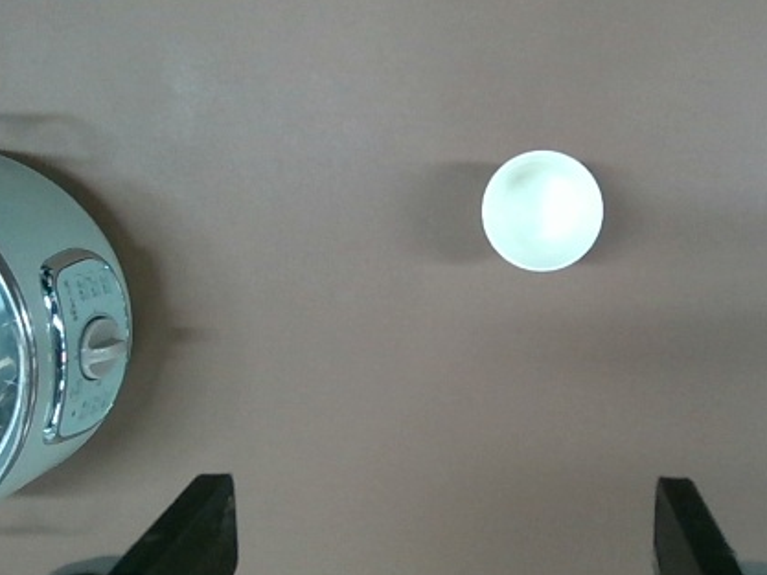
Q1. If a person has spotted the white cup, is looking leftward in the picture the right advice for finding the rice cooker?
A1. yes

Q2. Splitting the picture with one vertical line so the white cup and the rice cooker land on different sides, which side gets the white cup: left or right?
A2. right

